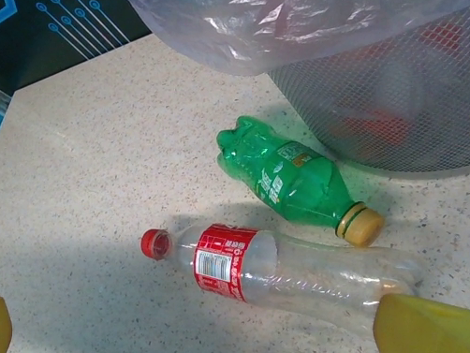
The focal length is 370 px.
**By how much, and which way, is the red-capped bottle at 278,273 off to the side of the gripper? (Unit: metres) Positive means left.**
-0.066

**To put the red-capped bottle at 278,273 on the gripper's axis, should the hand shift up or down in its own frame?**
down

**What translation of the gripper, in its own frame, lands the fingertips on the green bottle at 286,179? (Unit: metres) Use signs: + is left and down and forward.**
-0.078, 0.056, 0.192

